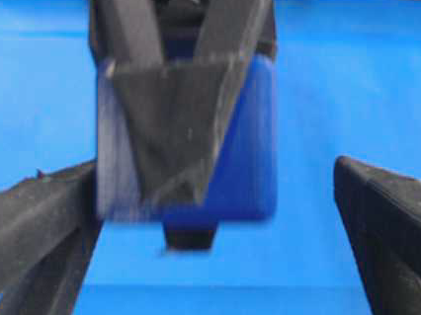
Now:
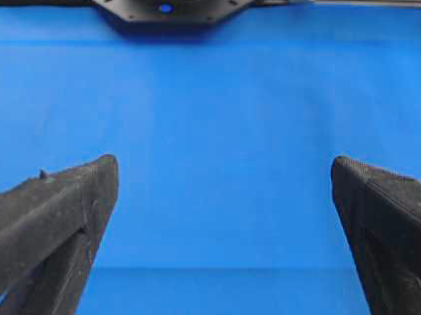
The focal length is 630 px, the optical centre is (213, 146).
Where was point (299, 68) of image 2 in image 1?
[303, 64]
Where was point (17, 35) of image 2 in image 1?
[4, 25]
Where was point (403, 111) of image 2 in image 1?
[412, 112]
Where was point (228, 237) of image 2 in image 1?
[226, 251]
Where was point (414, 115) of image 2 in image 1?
out of view
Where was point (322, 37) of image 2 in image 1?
[327, 29]
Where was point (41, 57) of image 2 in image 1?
[29, 50]
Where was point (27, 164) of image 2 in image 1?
[13, 168]
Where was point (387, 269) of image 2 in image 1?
on the gripper
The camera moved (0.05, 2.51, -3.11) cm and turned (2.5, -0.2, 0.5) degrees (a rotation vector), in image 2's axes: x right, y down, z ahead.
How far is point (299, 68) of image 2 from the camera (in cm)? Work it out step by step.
Match in image 1: (303, 64)
Lens distortion: small
Corrected for the turn = (303, 64) rotated by (-2.5, 0.2, -0.5) degrees = (304, 91)
Parallax in y = 91 − 68 = 23 px
Pixels from centre = 91 − 146 = -55 px
Depth = (focal length × move down − pixels from centre × move ahead) ÷ parallax = (630 × 2.51 − (-55) × (-3.11)) ÷ 23 = (1581.3 − 171.05) ÷ 23 = 1410.25 ÷ 23 = 61.3 cm
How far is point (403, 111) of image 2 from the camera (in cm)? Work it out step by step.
Match in image 1: (412, 112)
Lens distortion: small
Corrected for the turn = (412, 112) rotated by (-2.5, 0.2, -0.5) degrees = (414, 138)
Parallax in y = 138 − 111 = 27 px
Pixels from centre = 138 − 146 = -8 px
Depth = (focal length × move down − pixels from centre × move ahead) ÷ parallax = (630 × 2.51 − (-8) × (-3.11)) ÷ 27 = (1581.3 − 24.88) ÷ 27 = 1556.42 ÷ 27 = 57.6 cm
